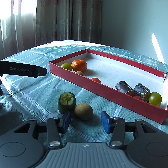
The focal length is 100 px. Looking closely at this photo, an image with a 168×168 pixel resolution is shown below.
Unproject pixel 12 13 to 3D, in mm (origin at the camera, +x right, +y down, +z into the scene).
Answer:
(-617, -616, 590)

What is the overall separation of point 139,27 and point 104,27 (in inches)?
18.52

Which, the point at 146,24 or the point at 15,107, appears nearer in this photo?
the point at 15,107

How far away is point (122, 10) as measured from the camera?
930 millimetres

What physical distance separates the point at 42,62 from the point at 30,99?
0.213m

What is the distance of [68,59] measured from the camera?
0.343 m

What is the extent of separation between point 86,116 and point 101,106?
0.161 feet

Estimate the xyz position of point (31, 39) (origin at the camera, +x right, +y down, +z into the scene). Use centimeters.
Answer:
(-49.3, -42.1, 82.7)

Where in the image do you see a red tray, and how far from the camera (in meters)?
(122,94), 0.176 meters

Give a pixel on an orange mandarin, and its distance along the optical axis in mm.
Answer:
(79,65), 280 mm

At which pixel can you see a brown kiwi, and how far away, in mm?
(83, 111), 153 mm

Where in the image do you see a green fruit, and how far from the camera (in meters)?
(66, 66), 0.268 meters

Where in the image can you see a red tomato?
(96, 80)

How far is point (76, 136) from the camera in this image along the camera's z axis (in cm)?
13.8

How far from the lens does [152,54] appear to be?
892 mm

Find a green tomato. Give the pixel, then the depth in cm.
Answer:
(154, 98), 17.1 cm

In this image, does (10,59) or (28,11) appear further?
(28,11)

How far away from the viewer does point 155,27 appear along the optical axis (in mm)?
748

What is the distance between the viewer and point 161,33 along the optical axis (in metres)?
0.723

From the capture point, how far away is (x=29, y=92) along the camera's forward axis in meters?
0.219

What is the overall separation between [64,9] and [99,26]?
1.931 feet

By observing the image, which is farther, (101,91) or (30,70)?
(101,91)

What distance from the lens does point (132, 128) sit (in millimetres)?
79
